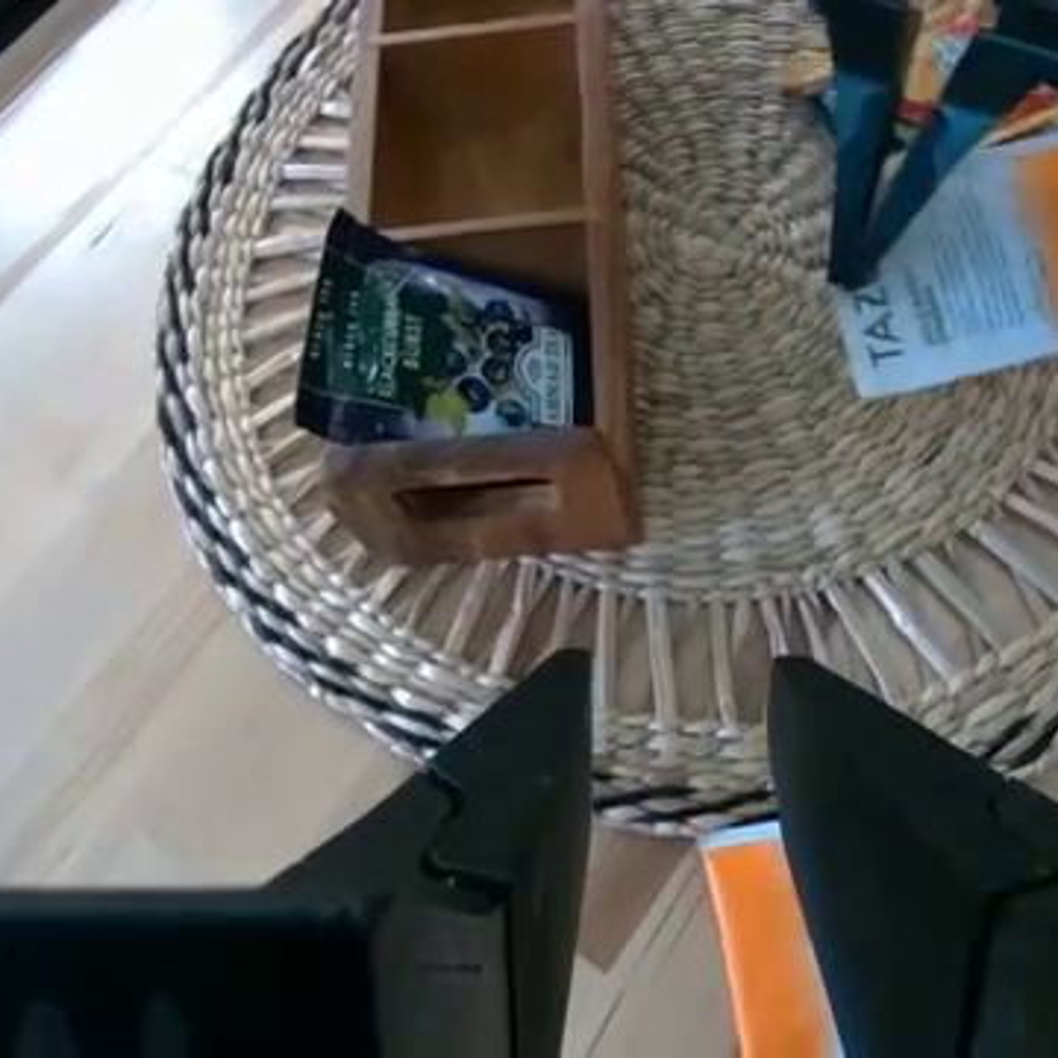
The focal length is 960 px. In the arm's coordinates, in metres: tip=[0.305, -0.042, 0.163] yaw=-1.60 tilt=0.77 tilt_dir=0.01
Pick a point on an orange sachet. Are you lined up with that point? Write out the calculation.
Orange sachet: pixel (756, 938)
Where the gripper would land if lowered vertically: (674, 854)
Gap right in the picture ≈ 0.021 m
Gap up in the picture ≈ -0.020 m
Picture right, in the arm's axes = (cos(yaw), sin(yaw)) = (cos(-1.60), sin(-1.60)) = (-0.029, -1.000)
Picture up, in the arm's axes = (-sin(yaw), cos(yaw)) = (1.000, -0.029)
Move = gap right * picture right + gap up * picture up = 0.021 * (-0.029, -1.000) + (-0.020) * (1.000, -0.029) = (-0.021, -0.020) m
New position = tip + move = (0.305, -0.042) + (-0.021, -0.020) = (0.284, -0.062) m
Length of the move = sqrt((-0.021)^2 + (-0.020)^2) = 0.029 m
Lined up (within 0.02 m)? 0.029 >= 0.02, so no
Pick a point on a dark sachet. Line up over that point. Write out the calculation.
Dark sachet: pixel (424, 336)
Where the gripper would land if lowered vertically: (674, 854)
Gap right in the picture ≈ -0.063 m
Gap up in the picture ≈ 0.126 m
Picture right, in the arm's axes = (cos(yaw), sin(yaw)) = (cos(-1.60), sin(-1.60)) = (-0.029, -1.000)
Picture up, in the arm's axes = (-sin(yaw), cos(yaw)) = (1.000, -0.029)
Move = gap right * picture right + gap up * picture up = -0.063 * (-0.029, -1.000) + 0.126 * (1.000, -0.029) = (0.128, 0.059) m
New position = tip + move = (0.305, -0.042) + (0.128, 0.059) = (0.433, 0.017) m
Length of the move = sqrt(0.128^2 + 0.059^2) = 0.141 m
Lined up before the move (within 0.02 m)? 0.141 >= 0.02, so no
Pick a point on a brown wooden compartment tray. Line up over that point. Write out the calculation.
Brown wooden compartment tray: pixel (486, 177)
Where the gripper would land if lowered vertically: (674, 854)
Gap right in the picture ≈ -0.056 m
Gap up in the picture ≈ 0.214 m
Picture right, in the arm's axes = (cos(yaw), sin(yaw)) = (cos(-1.60), sin(-1.60)) = (-0.029, -1.000)
Picture up, in the arm's axes = (-sin(yaw), cos(yaw)) = (1.000, -0.029)
Move = gap right * picture right + gap up * picture up = -0.056 * (-0.029, -1.000) + 0.214 * (1.000, -0.029) = (0.216, 0.050) m
New position = tip + move = (0.305, -0.042) + (0.216, 0.050) = (0.521, 0.008) m
Length of the move = sqrt(0.216^2 + 0.050^2) = 0.222 m
Lined up before the move (within 0.02 m)? 0.222 >= 0.02, so no
